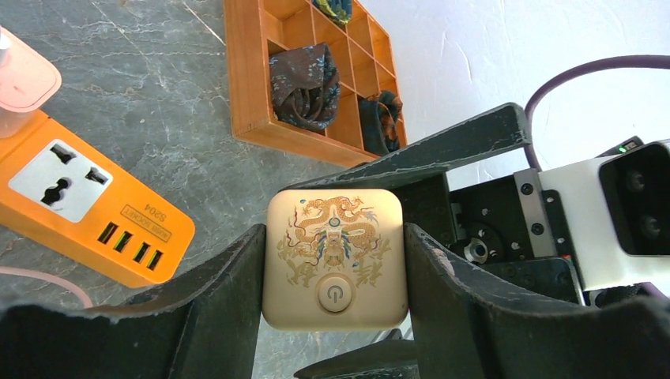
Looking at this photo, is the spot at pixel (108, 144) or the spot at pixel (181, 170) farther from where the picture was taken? the spot at pixel (181, 170)
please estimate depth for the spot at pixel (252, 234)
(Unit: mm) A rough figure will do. 131 millimeters
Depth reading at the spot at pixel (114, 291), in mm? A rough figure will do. 213 millimeters
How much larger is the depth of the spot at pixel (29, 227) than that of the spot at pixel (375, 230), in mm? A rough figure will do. 35 millimeters
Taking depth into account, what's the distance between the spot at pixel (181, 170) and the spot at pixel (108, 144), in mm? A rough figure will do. 53 millimeters
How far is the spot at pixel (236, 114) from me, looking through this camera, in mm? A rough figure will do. 319 millimeters
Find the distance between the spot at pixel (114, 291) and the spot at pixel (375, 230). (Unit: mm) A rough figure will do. 180 millimeters
